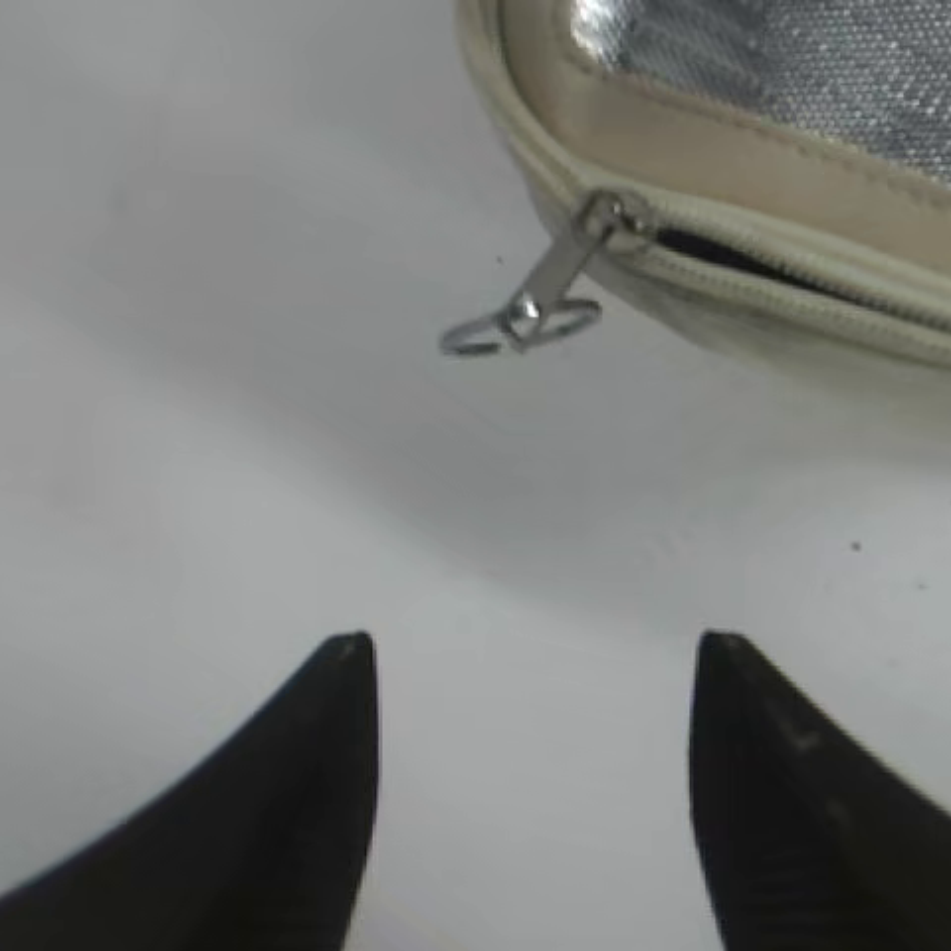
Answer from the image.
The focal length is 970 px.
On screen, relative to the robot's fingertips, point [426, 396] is higher.
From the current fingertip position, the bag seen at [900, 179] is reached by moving 2.0 in right, 2.4 in up and 1.5 in forward.
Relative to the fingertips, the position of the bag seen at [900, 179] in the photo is higher.
